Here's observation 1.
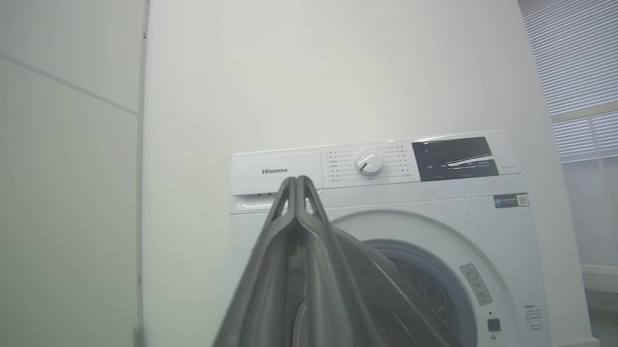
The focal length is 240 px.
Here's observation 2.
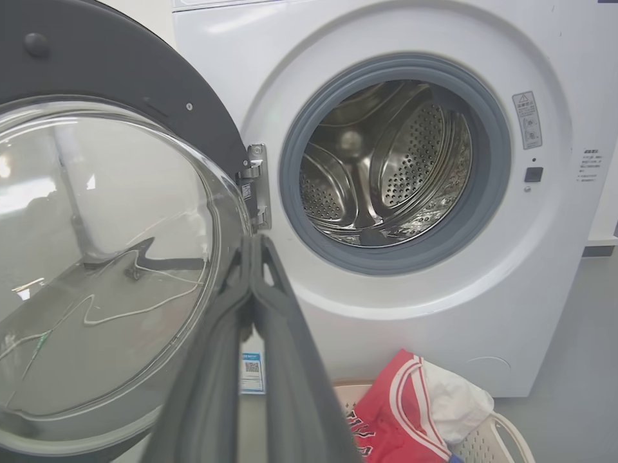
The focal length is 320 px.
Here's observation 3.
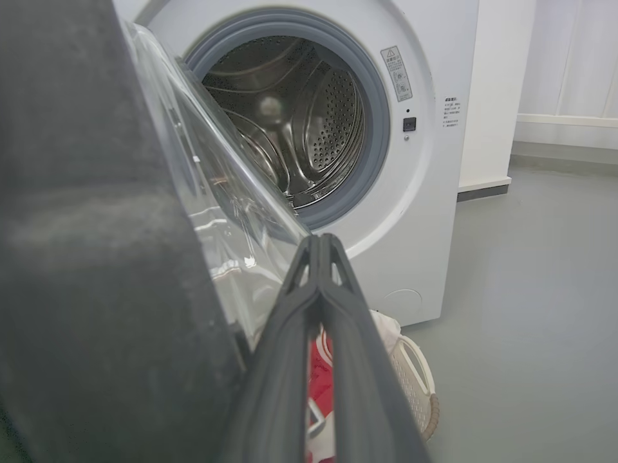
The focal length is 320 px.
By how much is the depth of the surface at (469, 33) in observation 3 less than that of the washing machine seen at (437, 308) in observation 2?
5.7 inches
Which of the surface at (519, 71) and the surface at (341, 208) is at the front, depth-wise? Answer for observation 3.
the surface at (341, 208)
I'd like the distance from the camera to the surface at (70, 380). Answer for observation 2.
about 10.4 inches
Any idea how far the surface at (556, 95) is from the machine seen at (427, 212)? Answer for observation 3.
about 60.4 inches
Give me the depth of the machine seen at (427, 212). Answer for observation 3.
about 22.6 inches
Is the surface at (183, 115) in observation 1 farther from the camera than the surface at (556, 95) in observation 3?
no
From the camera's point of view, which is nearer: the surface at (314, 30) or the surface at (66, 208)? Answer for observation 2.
the surface at (66, 208)
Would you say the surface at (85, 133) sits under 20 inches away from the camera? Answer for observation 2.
yes
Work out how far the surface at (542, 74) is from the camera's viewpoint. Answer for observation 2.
about 17.2 inches
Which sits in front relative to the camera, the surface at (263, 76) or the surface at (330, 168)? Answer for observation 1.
the surface at (330, 168)
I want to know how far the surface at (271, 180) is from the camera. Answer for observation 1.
about 19.5 inches
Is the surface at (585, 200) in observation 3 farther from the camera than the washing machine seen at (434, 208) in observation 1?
yes
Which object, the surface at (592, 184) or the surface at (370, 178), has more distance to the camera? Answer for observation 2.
the surface at (370, 178)
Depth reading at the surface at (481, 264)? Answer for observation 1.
about 17.5 inches
